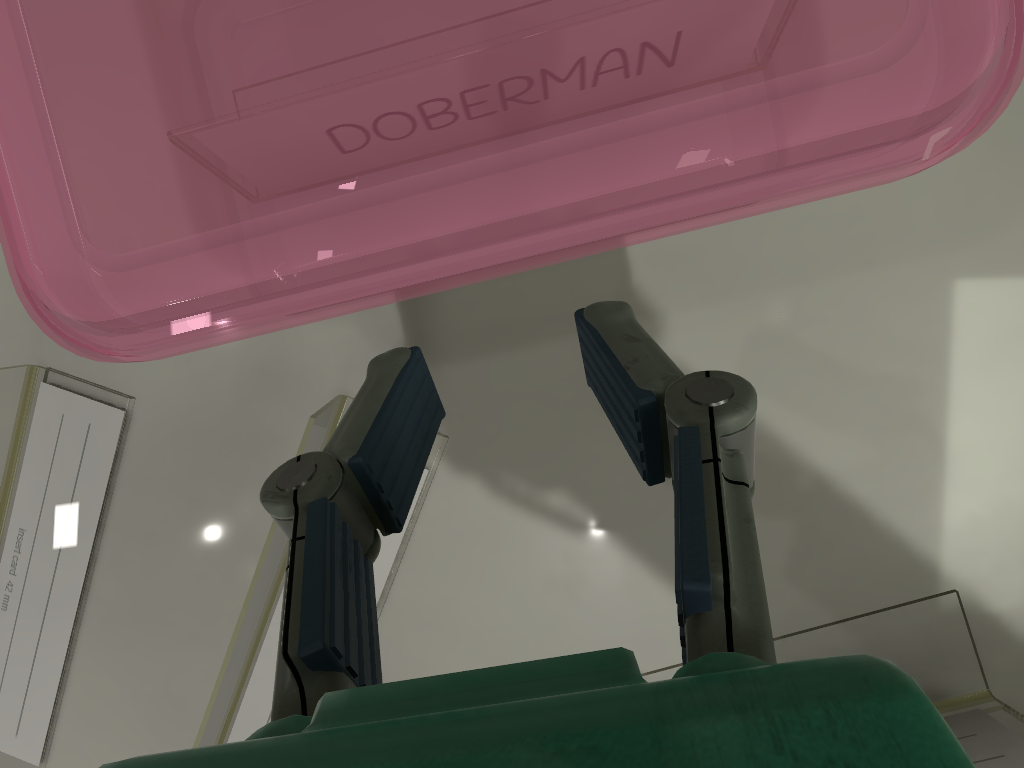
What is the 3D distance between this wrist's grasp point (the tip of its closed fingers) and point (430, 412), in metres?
0.021

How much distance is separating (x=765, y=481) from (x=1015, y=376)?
10.0 cm

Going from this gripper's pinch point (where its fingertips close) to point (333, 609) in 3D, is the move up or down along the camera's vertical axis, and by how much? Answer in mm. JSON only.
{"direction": "down", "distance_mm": 32}

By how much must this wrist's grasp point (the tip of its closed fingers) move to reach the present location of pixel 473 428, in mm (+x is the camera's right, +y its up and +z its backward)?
(-15, -18, -93)

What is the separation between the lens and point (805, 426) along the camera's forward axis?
20.7cm

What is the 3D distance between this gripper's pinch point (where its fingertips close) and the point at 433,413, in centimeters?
2.2

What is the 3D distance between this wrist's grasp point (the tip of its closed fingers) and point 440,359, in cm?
9.7

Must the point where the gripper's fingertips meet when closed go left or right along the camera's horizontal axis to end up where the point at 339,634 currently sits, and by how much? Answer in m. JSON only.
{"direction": "left", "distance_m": 0.023}

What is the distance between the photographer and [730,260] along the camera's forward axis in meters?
0.205

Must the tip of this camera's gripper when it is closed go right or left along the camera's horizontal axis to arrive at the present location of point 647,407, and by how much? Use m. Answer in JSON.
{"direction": "right", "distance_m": 0.026}

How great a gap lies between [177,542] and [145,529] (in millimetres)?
16

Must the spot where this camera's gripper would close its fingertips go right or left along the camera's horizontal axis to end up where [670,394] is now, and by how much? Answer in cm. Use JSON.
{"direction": "right", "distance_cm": 2.9}

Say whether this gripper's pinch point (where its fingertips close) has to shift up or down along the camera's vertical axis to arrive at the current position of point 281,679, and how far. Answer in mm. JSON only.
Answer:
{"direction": "down", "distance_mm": 40}

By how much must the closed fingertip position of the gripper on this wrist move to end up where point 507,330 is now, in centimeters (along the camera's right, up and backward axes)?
(-0.1, 2.3, -8.8)

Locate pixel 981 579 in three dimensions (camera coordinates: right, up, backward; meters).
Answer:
(0.186, -0.077, -0.205)

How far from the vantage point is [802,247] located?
0.662 ft

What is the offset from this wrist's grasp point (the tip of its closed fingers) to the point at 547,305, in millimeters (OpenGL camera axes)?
(16, 33, -86)

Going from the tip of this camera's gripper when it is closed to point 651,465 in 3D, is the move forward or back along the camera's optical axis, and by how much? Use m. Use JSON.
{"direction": "back", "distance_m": 0.026}

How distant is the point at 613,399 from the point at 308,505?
0.205 feet

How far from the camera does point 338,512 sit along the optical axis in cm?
9.3
